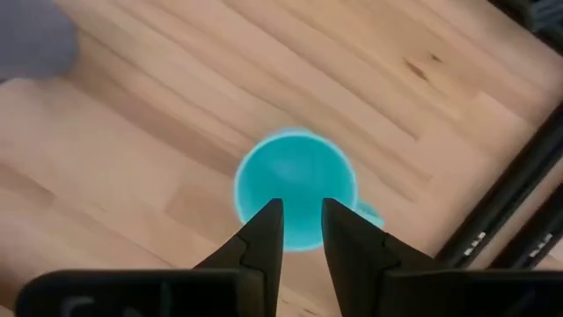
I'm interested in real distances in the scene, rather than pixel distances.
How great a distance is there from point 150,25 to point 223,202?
0.615 feet

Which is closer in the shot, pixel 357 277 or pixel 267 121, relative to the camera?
pixel 357 277

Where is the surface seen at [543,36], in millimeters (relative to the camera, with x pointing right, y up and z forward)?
(251, 118, 272)

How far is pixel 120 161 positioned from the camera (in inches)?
11.62

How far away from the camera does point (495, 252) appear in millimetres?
309

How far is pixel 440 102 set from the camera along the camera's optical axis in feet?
0.95

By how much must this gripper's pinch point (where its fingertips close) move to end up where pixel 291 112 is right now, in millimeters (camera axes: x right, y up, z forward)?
(0, 66, 176)

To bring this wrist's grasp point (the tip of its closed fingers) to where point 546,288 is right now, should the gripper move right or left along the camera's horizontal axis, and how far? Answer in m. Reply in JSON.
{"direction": "right", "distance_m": 0.024}

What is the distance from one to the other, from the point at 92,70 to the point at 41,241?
0.20 m

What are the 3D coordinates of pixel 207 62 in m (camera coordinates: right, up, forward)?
(-0.072, 0.096, 0.279)

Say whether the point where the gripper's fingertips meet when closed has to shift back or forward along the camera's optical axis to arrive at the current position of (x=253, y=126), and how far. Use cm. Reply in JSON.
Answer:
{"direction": "forward", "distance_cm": 17.8}

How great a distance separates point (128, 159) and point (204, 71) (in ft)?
0.39

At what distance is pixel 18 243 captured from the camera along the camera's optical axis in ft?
1.02

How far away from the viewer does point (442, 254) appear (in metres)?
0.30

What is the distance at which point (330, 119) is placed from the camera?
286 millimetres

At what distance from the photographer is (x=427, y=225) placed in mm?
303

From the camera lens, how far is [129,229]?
30.7cm

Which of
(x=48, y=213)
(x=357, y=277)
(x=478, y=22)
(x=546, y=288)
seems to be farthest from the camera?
(x=48, y=213)

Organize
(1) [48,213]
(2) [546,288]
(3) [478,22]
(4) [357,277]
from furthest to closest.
(1) [48,213] > (3) [478,22] > (4) [357,277] > (2) [546,288]

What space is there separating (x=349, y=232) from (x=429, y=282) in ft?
0.11

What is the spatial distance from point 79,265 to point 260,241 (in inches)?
13.45

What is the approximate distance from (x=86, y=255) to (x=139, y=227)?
70 millimetres

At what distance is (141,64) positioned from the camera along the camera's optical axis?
11.02 inches

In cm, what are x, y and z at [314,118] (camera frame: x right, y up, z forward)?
(3.4, 4.2, 28.6)

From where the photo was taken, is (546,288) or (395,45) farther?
(395,45)

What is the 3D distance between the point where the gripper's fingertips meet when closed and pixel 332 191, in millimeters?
128

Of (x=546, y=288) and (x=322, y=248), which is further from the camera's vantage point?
(x=322, y=248)
